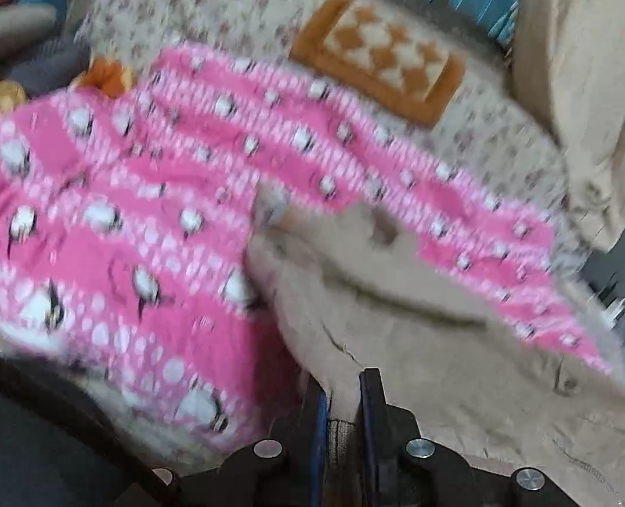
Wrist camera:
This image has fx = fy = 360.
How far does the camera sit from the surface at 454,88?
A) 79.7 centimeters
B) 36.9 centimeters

A

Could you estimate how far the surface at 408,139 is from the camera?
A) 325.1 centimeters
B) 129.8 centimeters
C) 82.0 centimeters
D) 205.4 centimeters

C

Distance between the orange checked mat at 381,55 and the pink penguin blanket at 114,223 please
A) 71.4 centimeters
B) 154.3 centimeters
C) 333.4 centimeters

A

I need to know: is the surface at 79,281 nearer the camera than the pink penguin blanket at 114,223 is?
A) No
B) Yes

B

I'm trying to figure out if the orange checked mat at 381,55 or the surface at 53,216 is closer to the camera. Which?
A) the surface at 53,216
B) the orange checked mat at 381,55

A

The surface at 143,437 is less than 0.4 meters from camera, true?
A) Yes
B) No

A

